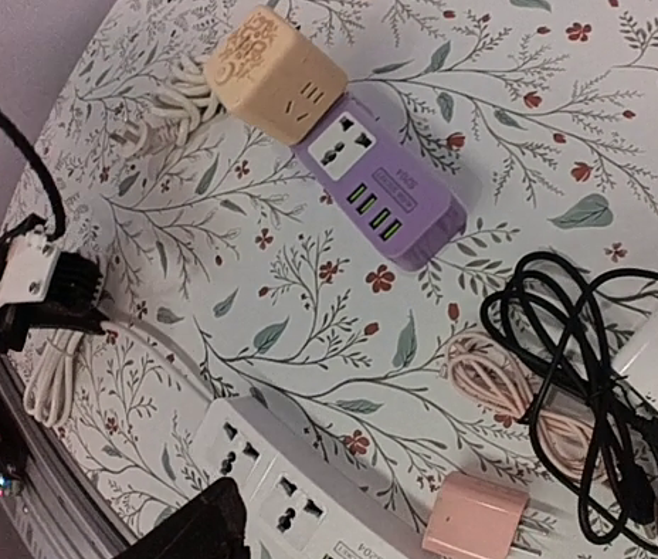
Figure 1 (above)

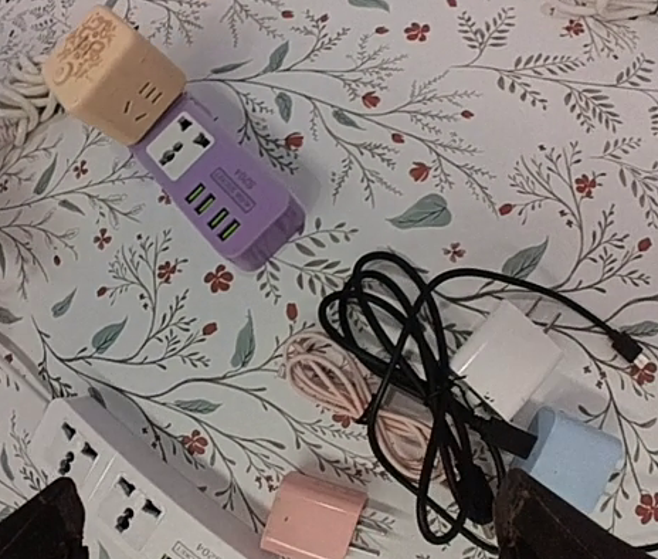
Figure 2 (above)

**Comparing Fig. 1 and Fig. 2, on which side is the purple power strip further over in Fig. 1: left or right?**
right

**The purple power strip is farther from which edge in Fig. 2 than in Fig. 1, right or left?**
right

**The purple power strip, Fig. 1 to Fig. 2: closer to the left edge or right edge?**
left edge

